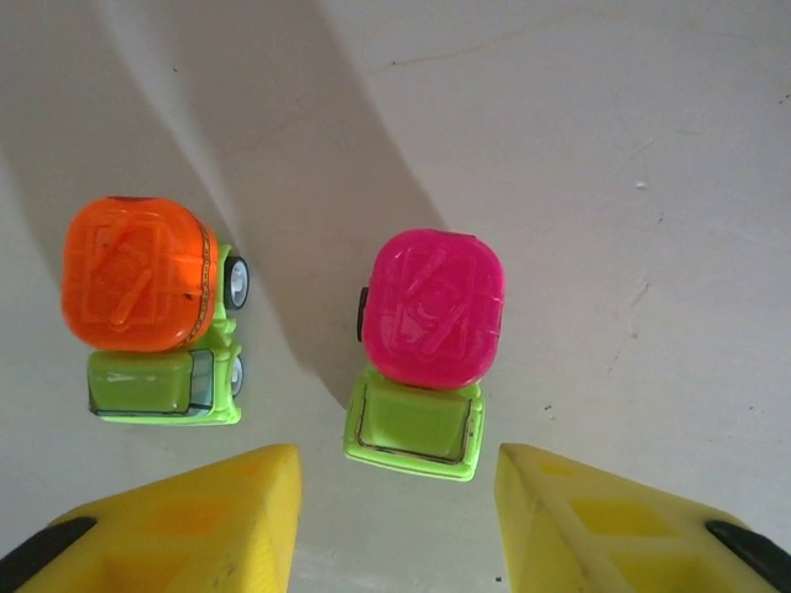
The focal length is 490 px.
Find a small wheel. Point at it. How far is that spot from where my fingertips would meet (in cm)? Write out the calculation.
Where the fingertips would meet: at (400, 470), depth ≈ 9.4 cm
Small wheel: at (237, 272), depth ≈ 11.4 cm
Forward = object depth − fingertip depth = 11.4 − 9.4 = 2.0 cm
Right of the fingertips ≈ -3.8 cm
Down from the fingertips ≈ -3.9 cm
Distance = √(forward² + right² + down²) = √(2.0² + (-3.8)² + (-3.9)²) = 5.8 cm
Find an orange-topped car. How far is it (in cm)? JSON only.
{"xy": [152, 284], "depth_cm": 8.7}
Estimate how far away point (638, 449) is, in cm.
11.5
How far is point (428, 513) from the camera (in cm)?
11.6
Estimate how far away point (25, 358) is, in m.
0.123
